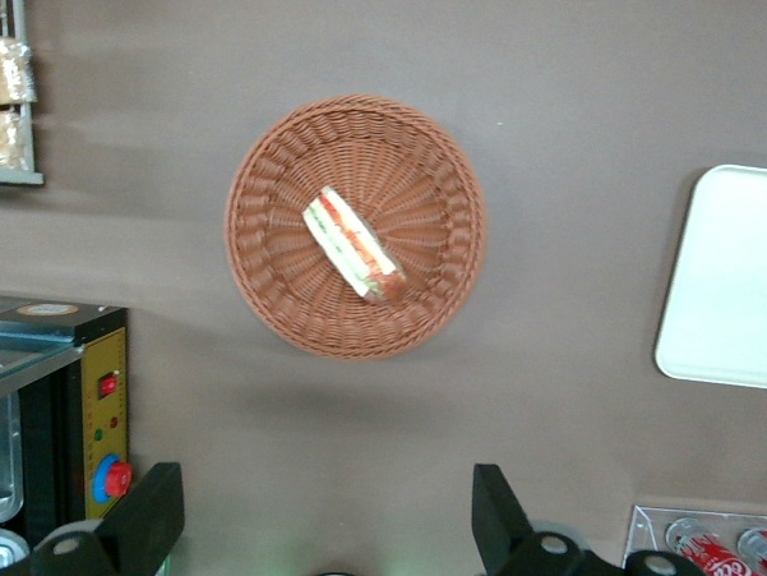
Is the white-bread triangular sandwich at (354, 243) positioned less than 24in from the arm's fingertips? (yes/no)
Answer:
Yes.
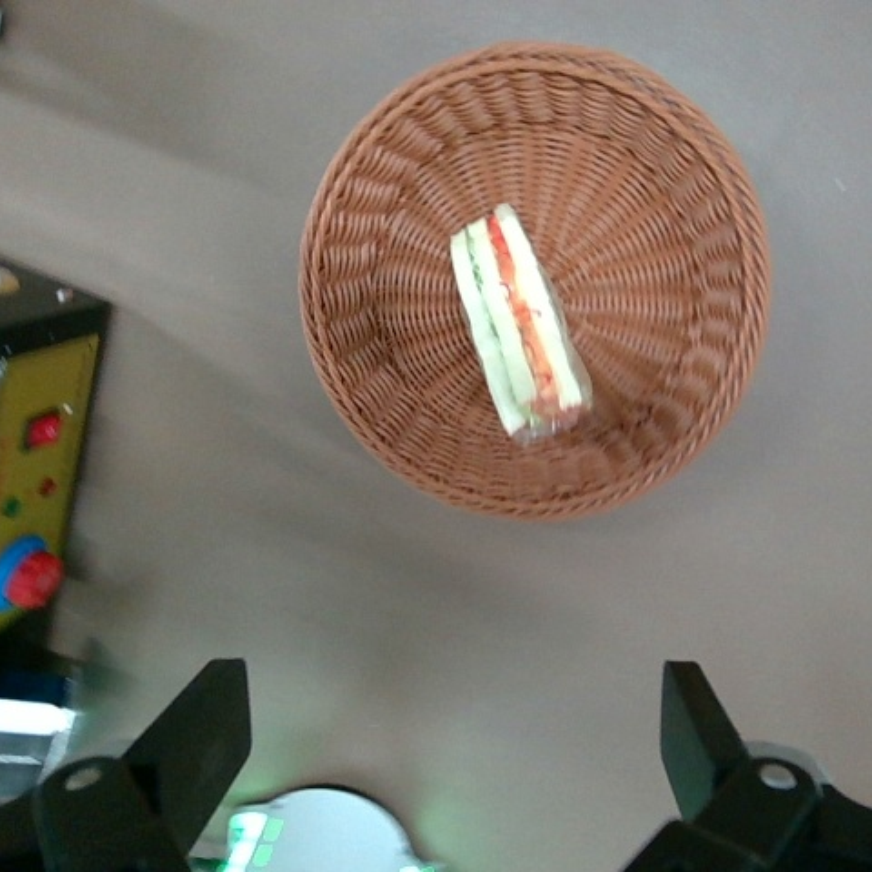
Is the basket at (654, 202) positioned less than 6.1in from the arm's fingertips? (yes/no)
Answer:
No.
